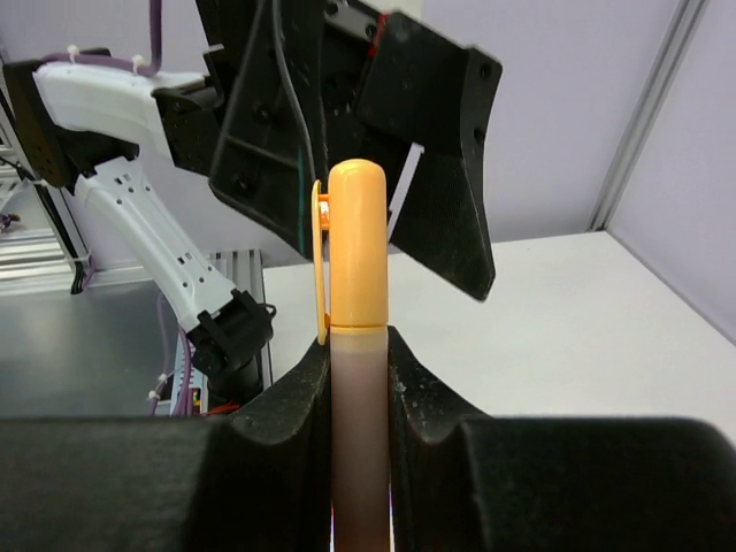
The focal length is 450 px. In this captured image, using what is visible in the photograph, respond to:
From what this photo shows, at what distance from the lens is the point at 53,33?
56.1 centimetres

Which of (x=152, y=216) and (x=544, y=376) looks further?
(x=544, y=376)

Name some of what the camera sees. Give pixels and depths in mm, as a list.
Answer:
- cap (355, 247): 106 mm
- pen (359, 438): 105 mm

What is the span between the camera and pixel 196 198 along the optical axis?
748 millimetres

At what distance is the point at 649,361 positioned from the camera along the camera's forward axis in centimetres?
65.7

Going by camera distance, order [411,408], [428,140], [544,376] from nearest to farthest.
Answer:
[411,408] → [428,140] → [544,376]

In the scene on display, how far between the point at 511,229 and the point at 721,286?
36.8 centimetres

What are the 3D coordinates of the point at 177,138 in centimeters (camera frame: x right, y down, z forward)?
(-13.3, -9.8, 31.6)

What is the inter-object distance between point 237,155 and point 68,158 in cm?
36.3

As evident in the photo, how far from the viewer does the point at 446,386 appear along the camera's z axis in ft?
0.32

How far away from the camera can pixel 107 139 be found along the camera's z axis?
463 mm

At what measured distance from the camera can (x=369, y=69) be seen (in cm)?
20.0

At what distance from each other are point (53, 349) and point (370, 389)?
696 mm

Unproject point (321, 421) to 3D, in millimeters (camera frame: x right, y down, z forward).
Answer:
(-8, 25, 78)

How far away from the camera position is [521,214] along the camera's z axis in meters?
0.92

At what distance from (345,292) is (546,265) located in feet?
2.61

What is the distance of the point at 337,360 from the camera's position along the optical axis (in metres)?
0.11

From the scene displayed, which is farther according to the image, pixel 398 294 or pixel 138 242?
pixel 398 294
